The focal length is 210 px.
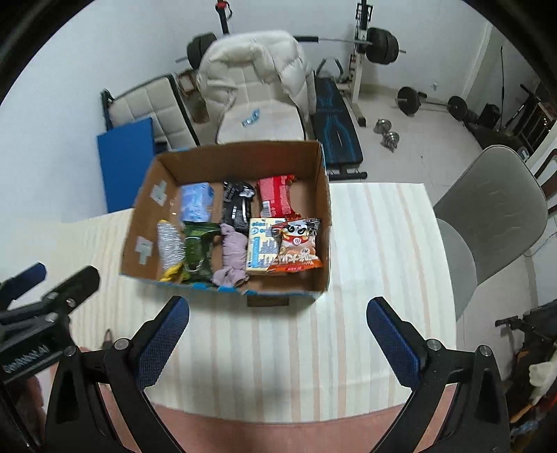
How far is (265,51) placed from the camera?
760 millimetres

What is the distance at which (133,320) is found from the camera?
0.349 metres

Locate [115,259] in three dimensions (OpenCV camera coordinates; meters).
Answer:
(-0.391, 0.060, 0.406)

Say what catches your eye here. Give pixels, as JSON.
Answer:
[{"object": "grey chair", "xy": [487, 216]}]

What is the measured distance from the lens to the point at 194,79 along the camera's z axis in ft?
4.135

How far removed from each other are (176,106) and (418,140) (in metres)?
1.749

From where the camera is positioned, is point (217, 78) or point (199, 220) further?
point (217, 78)

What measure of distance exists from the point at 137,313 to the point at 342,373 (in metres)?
0.411

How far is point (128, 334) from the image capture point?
1.109 feet

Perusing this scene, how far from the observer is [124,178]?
2.416 ft

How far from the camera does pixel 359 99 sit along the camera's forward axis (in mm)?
1594

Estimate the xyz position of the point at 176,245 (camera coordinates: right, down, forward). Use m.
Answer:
(-0.186, 0.020, 0.363)

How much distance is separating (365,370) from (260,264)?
0.258 metres

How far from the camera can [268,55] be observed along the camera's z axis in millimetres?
776

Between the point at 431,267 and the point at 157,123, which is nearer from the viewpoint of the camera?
the point at 431,267

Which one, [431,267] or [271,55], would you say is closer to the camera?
[431,267]

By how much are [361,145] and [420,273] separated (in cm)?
129.0

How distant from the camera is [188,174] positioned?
42.1 centimetres
